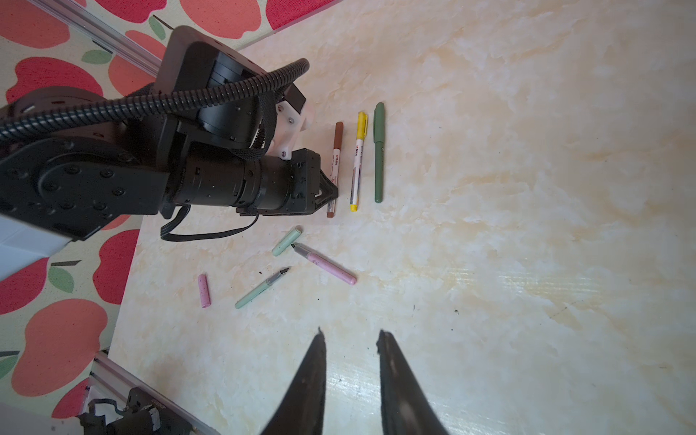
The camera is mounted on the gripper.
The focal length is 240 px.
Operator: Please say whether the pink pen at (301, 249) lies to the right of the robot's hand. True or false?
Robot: False.
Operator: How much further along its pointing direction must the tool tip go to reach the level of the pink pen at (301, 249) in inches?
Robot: 9 in.
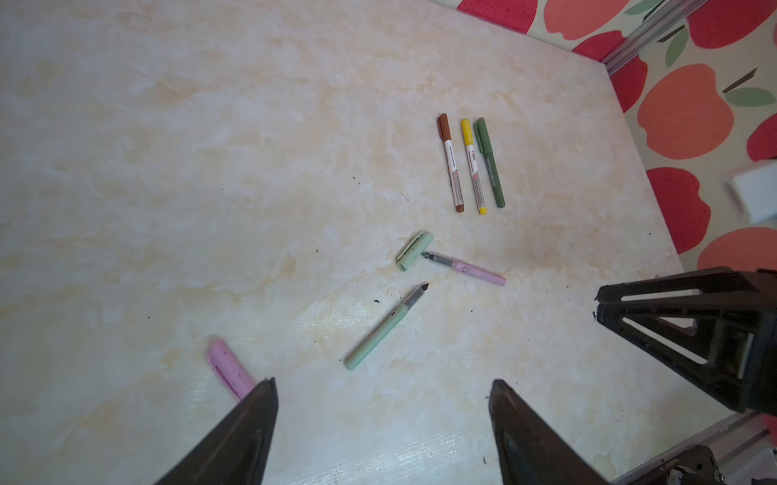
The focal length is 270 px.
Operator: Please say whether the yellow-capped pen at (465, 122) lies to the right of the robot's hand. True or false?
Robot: True.
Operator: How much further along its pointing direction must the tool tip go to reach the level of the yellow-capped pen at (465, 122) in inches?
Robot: 15 in.
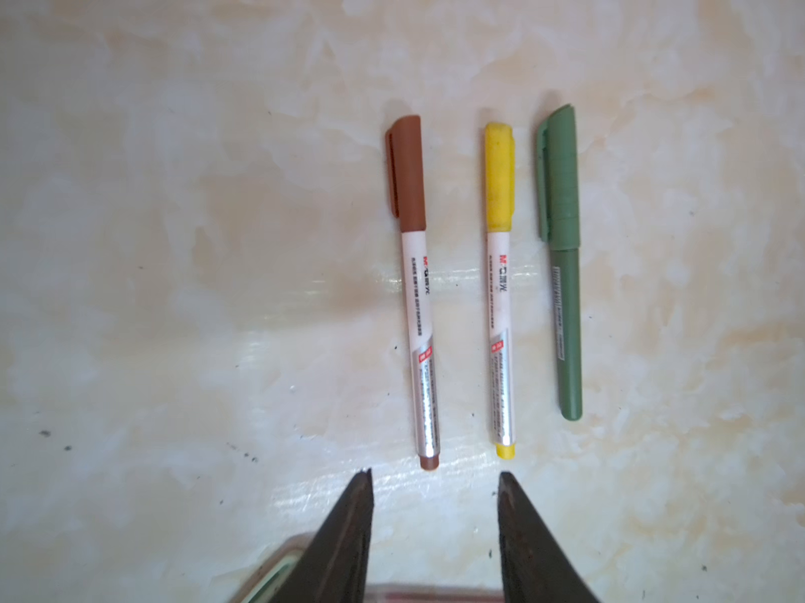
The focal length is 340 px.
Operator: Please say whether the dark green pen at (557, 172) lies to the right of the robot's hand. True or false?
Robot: True.
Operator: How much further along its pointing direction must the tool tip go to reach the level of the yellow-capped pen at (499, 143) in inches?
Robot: 4 in.
